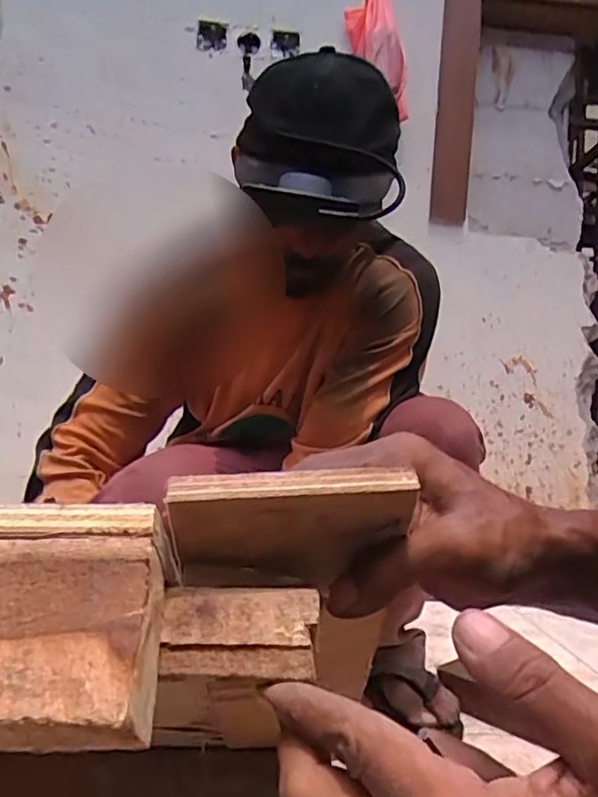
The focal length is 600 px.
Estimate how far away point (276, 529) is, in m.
0.239
